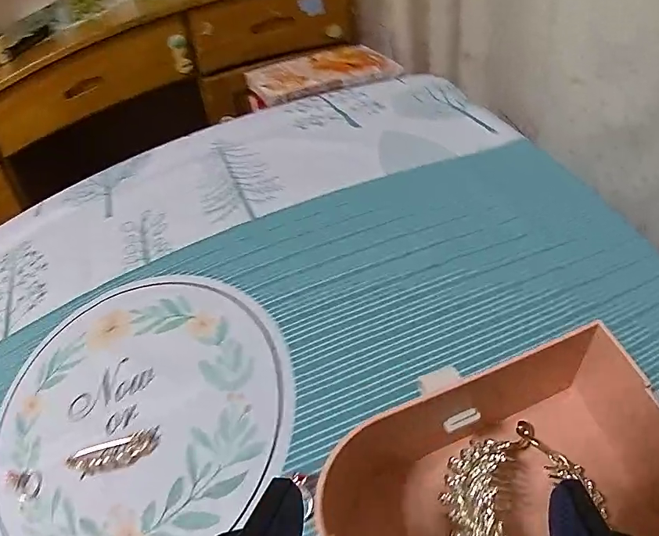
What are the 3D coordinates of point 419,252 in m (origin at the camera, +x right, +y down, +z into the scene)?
(0.053, -0.010, 0.287)

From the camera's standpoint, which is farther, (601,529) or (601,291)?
(601,291)

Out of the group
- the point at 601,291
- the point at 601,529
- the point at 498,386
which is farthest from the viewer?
the point at 601,291

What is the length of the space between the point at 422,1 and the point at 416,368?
789mm

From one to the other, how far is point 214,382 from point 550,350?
16.4 cm

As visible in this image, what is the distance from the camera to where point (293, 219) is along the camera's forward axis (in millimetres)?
329

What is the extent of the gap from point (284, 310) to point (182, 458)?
9.9 cm

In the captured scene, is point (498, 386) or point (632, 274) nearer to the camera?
point (498, 386)

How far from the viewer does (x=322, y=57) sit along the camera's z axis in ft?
2.928

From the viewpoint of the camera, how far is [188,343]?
0.263 meters

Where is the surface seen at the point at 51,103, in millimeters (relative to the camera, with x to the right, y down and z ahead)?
(-619, -387, 891)

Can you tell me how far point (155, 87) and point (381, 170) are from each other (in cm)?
80.2

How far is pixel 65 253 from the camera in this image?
1.176 ft

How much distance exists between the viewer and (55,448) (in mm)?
226

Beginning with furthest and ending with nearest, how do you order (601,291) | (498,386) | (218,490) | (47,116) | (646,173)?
(47,116)
(646,173)
(601,291)
(218,490)
(498,386)

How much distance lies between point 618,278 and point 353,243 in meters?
0.165

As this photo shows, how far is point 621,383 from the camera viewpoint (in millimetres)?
161

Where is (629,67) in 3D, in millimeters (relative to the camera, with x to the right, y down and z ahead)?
(244, -190, 334)

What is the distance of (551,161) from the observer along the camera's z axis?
34.7 cm

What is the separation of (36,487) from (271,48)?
0.962 m

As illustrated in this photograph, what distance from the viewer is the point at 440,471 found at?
7.16 inches

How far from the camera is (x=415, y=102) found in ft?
1.465
